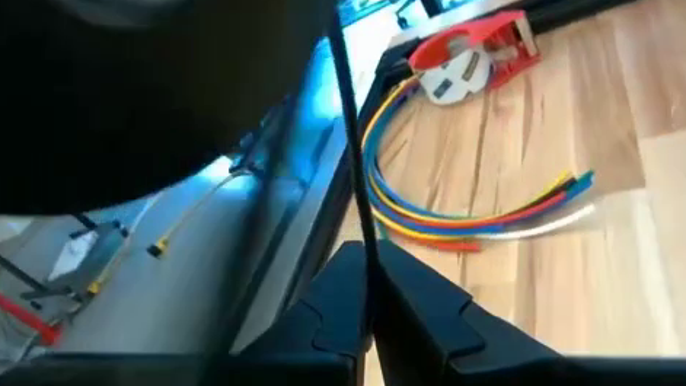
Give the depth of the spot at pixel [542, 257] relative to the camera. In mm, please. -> Close to 349 millimetres.
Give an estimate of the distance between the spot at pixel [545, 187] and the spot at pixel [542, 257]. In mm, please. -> Roughly 70 millimetres.
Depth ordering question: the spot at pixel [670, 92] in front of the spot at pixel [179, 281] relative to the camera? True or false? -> true
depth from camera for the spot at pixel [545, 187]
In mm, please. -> 393 millimetres from the camera.
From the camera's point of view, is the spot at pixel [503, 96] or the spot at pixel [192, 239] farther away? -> The spot at pixel [192, 239], I'd say.
